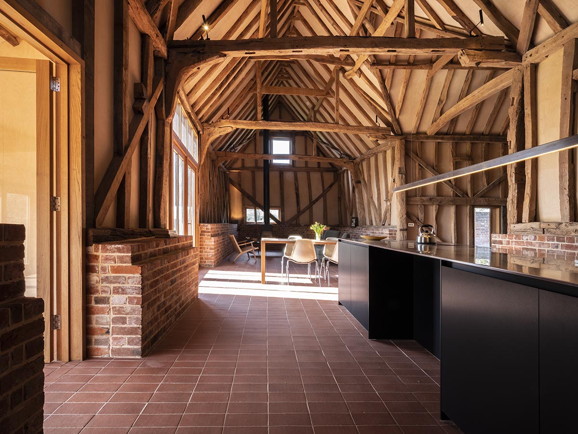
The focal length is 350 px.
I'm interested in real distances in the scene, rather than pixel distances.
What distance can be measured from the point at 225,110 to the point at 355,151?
14.3 feet

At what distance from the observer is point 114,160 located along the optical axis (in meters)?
3.12

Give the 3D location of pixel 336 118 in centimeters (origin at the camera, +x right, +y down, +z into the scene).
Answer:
(113, -234, 824)

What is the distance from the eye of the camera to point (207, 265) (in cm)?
839

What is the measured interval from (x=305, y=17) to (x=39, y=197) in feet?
24.3

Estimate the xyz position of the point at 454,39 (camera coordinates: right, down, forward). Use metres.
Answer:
(2.22, -2.38, 4.64)

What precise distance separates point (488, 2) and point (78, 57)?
523 cm

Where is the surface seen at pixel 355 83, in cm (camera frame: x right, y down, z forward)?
(152, -308, 795)

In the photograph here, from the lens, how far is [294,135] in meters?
14.8

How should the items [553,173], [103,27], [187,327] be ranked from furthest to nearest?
[553,173]
[187,327]
[103,27]

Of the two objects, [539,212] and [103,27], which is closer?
[103,27]

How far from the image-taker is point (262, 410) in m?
2.01

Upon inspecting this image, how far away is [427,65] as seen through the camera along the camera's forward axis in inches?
255

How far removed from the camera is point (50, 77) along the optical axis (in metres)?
2.53

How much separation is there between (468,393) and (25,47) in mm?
3536

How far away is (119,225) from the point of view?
328 centimetres

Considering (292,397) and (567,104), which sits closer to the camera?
(292,397)

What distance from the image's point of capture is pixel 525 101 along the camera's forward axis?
15.6 ft

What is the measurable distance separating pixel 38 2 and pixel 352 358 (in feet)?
11.0

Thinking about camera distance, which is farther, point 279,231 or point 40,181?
point 279,231

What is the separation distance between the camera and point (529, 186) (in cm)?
467

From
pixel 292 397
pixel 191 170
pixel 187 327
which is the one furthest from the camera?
pixel 191 170

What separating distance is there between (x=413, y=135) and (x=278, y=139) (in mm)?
7552
